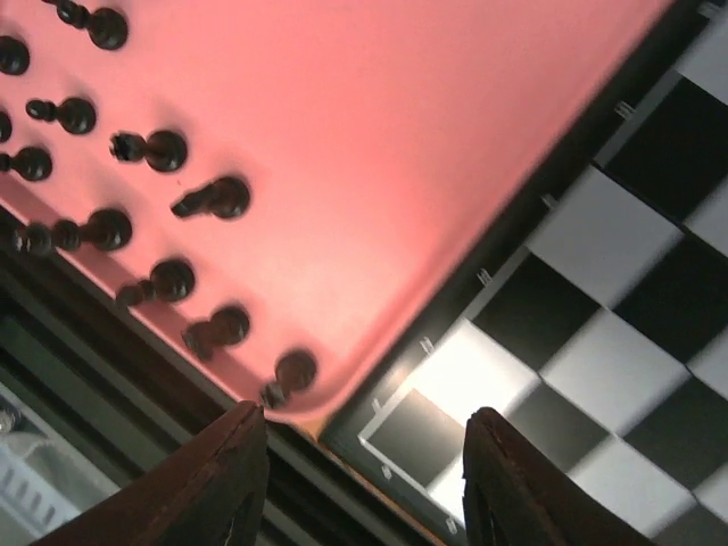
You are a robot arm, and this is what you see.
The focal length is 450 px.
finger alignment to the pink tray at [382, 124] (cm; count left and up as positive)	[-0.4, +5.0]
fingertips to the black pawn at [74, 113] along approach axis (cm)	12.0
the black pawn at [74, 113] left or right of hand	left
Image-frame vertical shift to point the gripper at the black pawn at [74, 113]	up
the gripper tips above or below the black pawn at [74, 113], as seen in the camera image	below
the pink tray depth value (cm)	16.2
